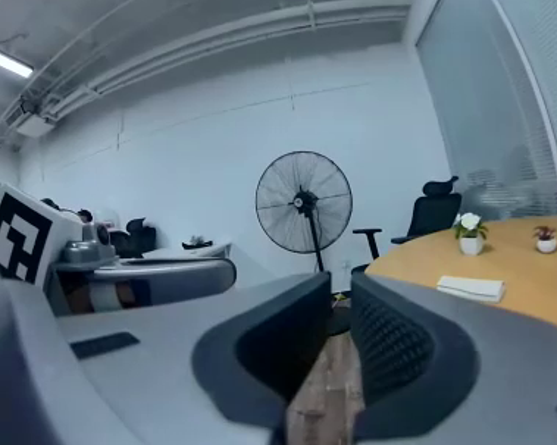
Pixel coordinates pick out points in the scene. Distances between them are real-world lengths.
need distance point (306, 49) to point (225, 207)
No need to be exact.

1.9 m

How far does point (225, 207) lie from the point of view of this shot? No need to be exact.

2.4 m

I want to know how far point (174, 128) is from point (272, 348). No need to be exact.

2.9 m

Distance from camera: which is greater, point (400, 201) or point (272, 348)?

point (400, 201)

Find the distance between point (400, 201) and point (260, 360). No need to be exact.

2.1 m

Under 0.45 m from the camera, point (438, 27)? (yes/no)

no

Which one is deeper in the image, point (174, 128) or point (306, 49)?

point (174, 128)

